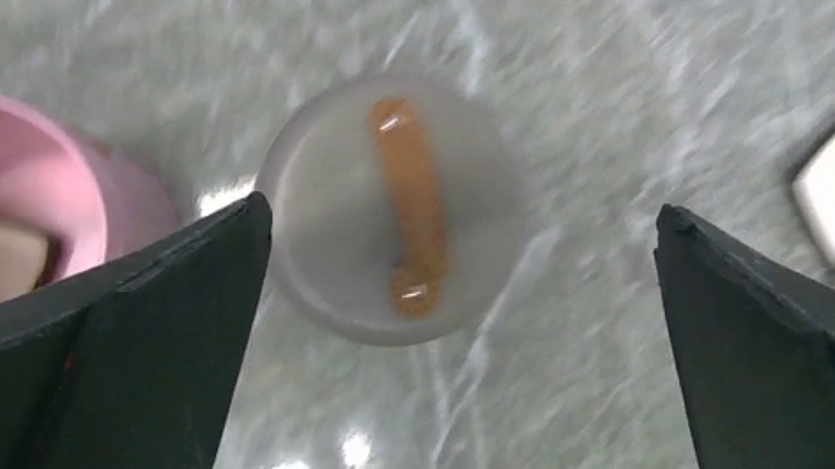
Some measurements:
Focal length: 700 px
Input: How far in the gripper's pointing direction does the pink tub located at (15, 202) lie beyond the fingertips in inches? Round it.
Output: 5 in
Input: Is the target, the pink tub, left or right of where the fingers are?
Output: Left
Input: Determine whether the brown handle is within 2 in of the end-effector fingertips. True or false?
Output: False
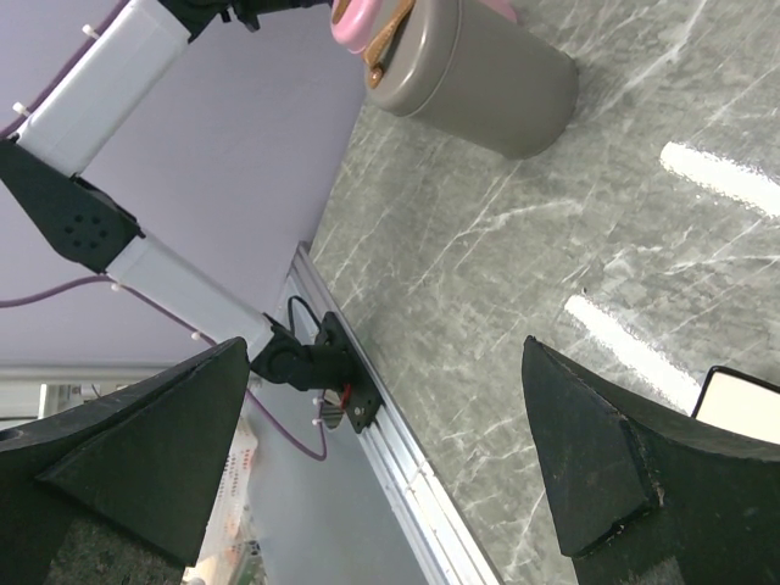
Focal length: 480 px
Input: How far in the gripper's pointing direction does the grey pot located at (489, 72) lie beyond the fingertips in inches? Round it.
Output: 11 in
Input: Is the target, the grey pot, left or right of where the fingers are?
Output: Right
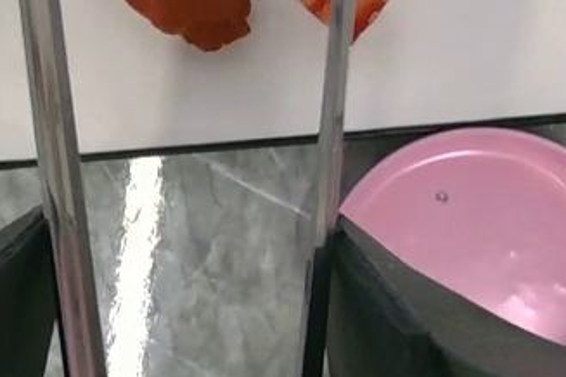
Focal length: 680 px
Input: How far in the gripper's pointing direction does the pink lid lie beyond the fingertips in inches? Round it.
Output: 2 in
Input: Is the target, the pink lid, left or right of where the fingers are?
Output: Right
